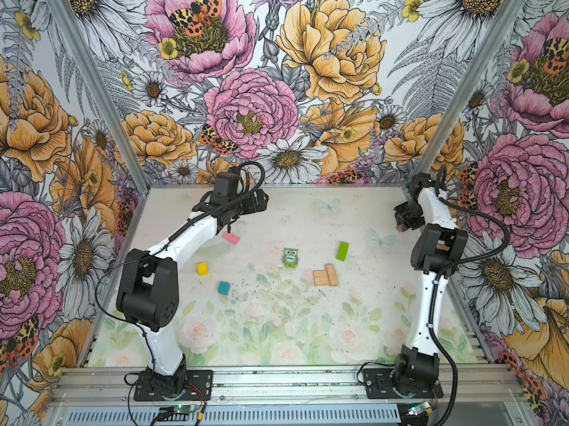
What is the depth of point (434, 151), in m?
1.114
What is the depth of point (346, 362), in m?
0.800
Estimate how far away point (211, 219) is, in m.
0.641
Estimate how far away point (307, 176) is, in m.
1.248
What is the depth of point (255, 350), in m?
0.811
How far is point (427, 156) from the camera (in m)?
1.132
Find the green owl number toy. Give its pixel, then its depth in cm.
(290, 258), 98.6 cm
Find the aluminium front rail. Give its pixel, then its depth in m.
(238, 398), 0.743 m
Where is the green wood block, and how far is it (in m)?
(342, 247), 1.015 m
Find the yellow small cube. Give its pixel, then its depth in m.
(202, 267), 0.970 m
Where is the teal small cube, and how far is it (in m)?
(223, 288), 0.934 m
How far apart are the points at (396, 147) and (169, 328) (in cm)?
103.6
